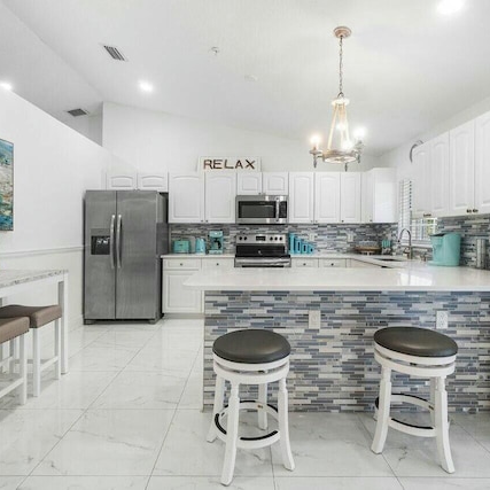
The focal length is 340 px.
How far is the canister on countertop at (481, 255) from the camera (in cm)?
310.5
